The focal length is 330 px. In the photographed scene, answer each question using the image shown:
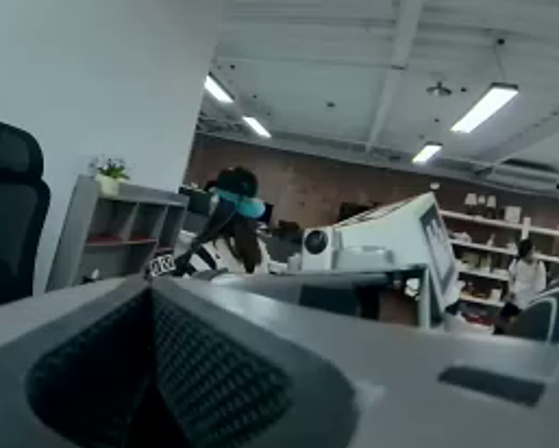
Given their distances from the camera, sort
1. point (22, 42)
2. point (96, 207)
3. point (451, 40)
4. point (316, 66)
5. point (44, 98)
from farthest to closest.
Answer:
point (316, 66), point (451, 40), point (96, 207), point (44, 98), point (22, 42)

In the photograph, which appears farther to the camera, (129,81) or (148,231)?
(148,231)

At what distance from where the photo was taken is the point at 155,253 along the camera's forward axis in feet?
5.98

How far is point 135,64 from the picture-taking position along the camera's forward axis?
4.423ft

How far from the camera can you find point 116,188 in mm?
1302

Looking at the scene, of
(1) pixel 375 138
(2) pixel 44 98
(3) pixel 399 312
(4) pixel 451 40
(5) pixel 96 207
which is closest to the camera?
(3) pixel 399 312

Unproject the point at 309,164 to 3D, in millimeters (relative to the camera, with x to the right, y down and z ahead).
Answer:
(489, -903, 5261)

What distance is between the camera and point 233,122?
172.76 inches

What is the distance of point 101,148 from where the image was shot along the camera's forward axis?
51.01 inches

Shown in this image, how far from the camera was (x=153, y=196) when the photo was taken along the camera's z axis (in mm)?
1617

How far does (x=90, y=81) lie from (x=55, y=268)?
83.7cm

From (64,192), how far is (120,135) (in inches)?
16.30

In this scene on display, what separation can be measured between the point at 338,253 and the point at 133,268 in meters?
1.69

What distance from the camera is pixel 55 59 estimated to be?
890 mm

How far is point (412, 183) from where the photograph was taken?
5.31m

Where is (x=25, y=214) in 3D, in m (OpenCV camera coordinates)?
(-0.791, 0.019, 0.855)

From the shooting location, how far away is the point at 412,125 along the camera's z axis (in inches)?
174.52

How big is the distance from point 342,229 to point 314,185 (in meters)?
5.09

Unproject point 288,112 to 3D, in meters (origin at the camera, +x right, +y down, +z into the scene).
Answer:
(0.177, -1.537, 4.566)

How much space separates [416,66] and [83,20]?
294.6cm

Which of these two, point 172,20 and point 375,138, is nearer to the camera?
point 172,20

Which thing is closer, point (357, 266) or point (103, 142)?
point (357, 266)

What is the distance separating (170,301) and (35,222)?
1.10m
